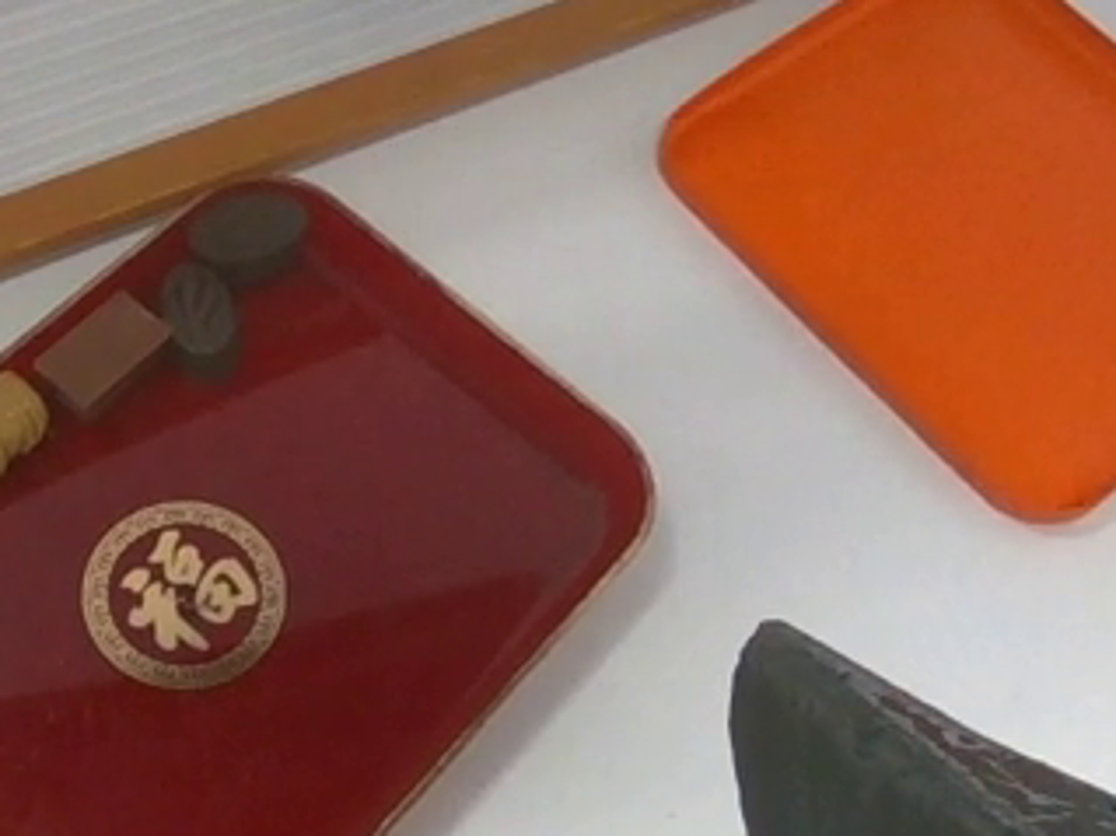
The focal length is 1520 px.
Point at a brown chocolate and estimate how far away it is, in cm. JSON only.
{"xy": [92, 365], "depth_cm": 43.3}
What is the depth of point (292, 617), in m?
0.42
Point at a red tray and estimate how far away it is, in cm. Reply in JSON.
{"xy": [113, 820], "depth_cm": 38.8}
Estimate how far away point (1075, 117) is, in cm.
54.4
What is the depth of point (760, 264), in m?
0.49
